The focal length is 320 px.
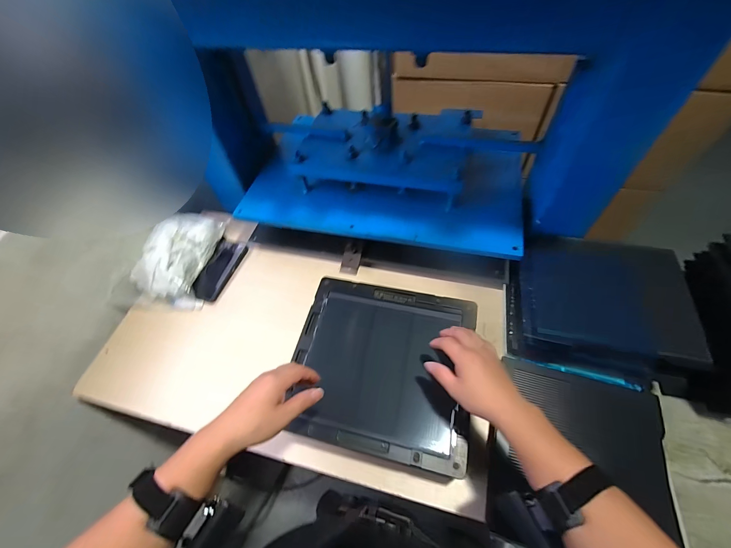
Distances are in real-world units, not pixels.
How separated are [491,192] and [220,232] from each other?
0.620 meters

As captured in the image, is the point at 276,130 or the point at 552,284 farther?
the point at 276,130

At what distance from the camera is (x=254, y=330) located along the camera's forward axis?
68.1 cm

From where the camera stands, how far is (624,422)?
50.7cm

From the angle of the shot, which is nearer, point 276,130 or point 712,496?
point 712,496

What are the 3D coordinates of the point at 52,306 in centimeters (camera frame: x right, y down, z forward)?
(-54.8, 5.7, 55.5)

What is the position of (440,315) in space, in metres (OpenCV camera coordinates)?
(0.132, 0.072, 0.555)

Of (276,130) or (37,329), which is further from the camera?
(276,130)

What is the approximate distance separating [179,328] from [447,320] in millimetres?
531

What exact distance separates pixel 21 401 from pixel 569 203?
98.6 centimetres

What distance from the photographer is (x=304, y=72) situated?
4.039 feet

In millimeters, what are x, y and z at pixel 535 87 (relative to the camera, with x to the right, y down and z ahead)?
(415, -454, 772)

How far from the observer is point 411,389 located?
490 millimetres

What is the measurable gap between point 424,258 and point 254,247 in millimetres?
385

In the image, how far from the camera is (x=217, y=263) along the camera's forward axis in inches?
29.07

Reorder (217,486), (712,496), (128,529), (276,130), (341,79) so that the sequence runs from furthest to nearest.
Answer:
1. (341,79)
2. (217,486)
3. (276,130)
4. (712,496)
5. (128,529)

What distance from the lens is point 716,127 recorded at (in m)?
1.042

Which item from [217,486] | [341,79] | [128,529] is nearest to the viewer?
[128,529]

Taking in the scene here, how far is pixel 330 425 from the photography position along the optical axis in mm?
478

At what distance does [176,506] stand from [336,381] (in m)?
0.253

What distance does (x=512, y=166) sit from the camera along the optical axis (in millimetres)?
677

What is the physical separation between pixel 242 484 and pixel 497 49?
1322mm

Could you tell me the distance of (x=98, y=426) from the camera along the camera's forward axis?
62.4 cm
